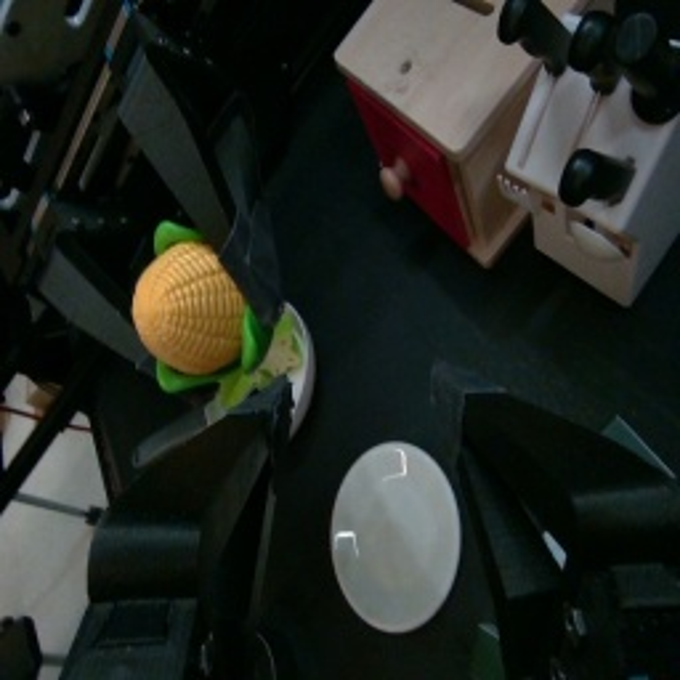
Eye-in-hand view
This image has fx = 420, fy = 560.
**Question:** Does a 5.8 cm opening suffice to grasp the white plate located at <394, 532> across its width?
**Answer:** No

